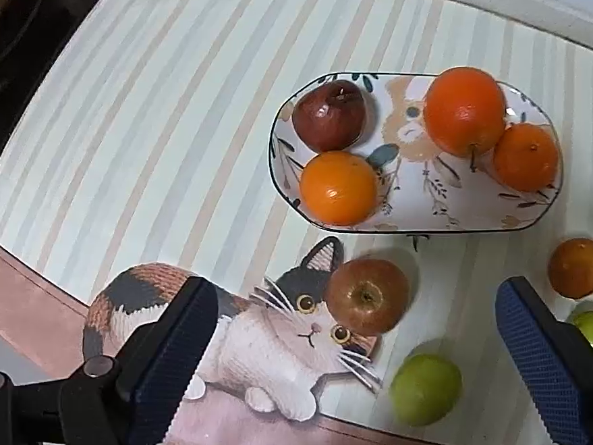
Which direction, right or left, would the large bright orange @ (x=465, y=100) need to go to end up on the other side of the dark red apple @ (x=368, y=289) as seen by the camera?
left

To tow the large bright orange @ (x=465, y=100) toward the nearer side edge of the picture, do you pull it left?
no

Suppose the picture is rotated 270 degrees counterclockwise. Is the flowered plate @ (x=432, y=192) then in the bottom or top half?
bottom

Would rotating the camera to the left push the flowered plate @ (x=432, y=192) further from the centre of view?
yes

